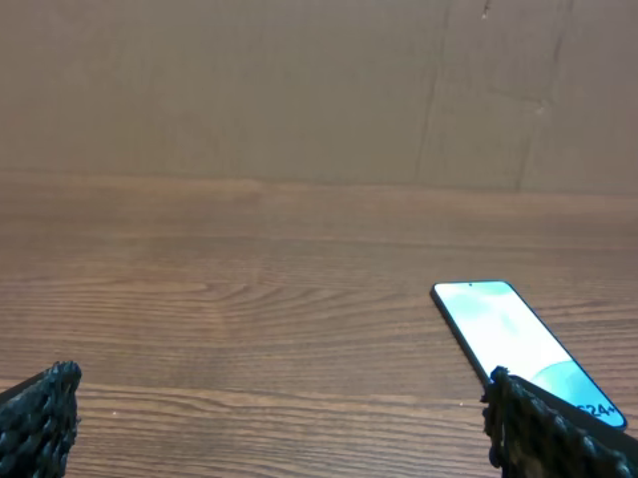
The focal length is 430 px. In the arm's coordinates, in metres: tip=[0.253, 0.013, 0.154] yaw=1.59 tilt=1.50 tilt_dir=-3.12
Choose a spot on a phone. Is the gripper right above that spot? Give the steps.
Phone: pixel (505, 339)
Where the gripper would land: below the picture
Error right in the picture ≈ 0.179 m
Error up in the picture ≈ 0.189 m
Picture right, in the arm's axes = (cos(yaw), sin(yaw)) = (cos(1.59), sin(1.59)) = (-0.019, 1.000)
Picture up, in the arm's axes = (-sin(yaw), cos(yaw)) = (-1.000, -0.019)
Move = error right · picture right + error up · picture up = 0.179 · (-0.019, 1.000) + 0.189 · (-1.000, -0.019) = (-0.192, 0.175) m
Target = tip + move = (0.253, 0.013) + (-0.192, 0.175) = (0.061, 0.188) m
Distance to move = √((-0.192)² + 0.175²) = 0.260 m
Lined up (within 0.02 m)? 0.260 ≥ 0.02, so no
